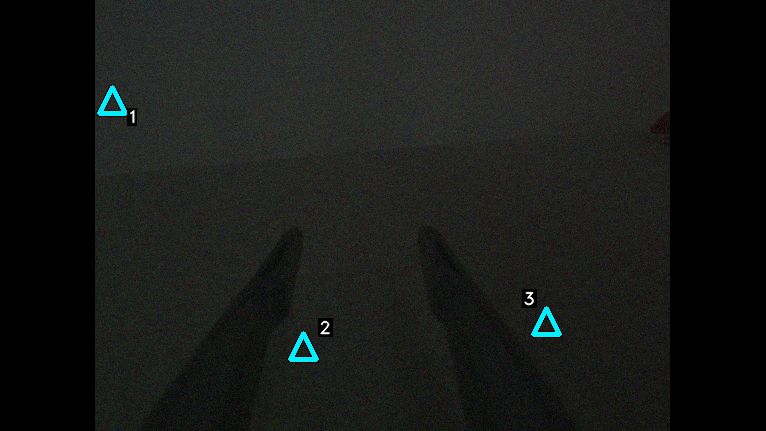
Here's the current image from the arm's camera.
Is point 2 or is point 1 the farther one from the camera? Given point 2 and point 1, the farther one from the lens is point 1.
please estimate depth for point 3 Point 3 appears at a camera distance of 5.1 inches.
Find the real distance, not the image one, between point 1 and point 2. The actual distance between point 1 and point 2 is close to 17.6 inches.
